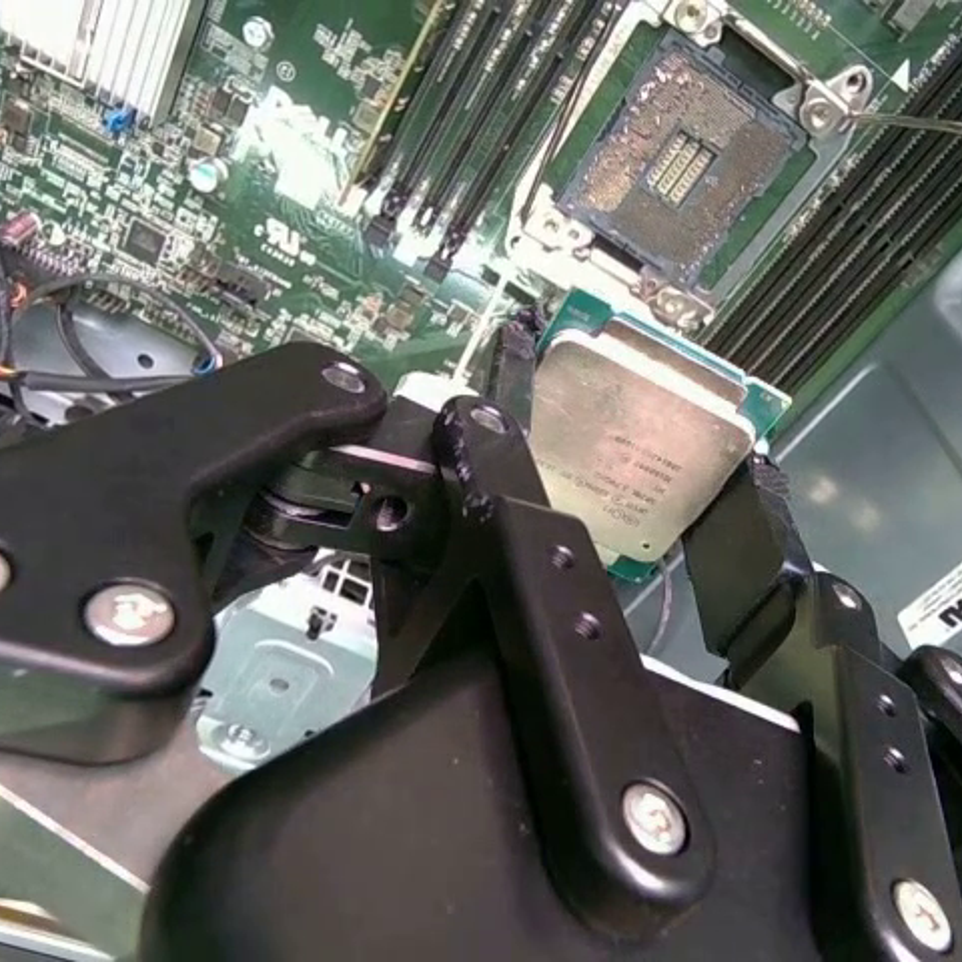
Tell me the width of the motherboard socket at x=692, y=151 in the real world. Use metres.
0.057 m, roughly.
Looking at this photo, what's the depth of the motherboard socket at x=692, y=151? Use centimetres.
Its depth is about 23.5 cm.
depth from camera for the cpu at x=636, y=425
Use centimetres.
It's roughly 15.2 cm from the lens.
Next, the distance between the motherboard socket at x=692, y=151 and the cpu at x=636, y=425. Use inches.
Looks like 4.8 in.
